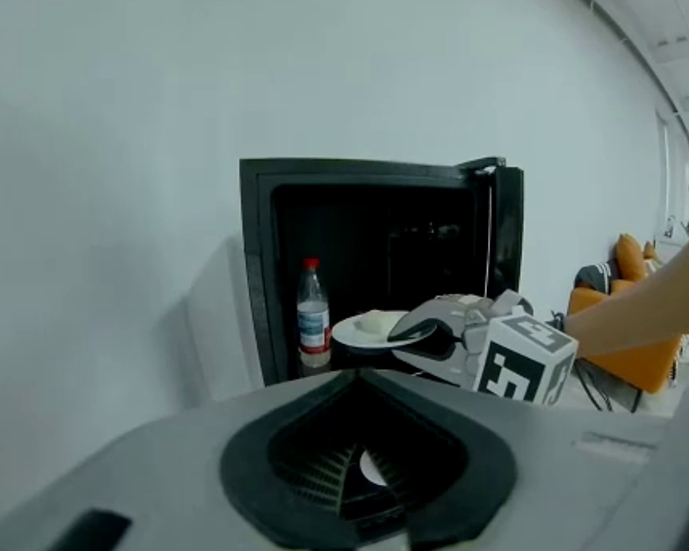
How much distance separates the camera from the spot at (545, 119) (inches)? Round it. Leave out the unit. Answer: 22
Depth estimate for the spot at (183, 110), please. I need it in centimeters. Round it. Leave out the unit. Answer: 38
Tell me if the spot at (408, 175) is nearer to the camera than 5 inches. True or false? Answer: False.
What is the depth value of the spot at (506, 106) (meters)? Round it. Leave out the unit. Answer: 0.52
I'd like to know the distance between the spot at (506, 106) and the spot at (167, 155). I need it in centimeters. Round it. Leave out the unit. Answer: 86
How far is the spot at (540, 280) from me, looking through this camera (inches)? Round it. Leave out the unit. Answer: 29
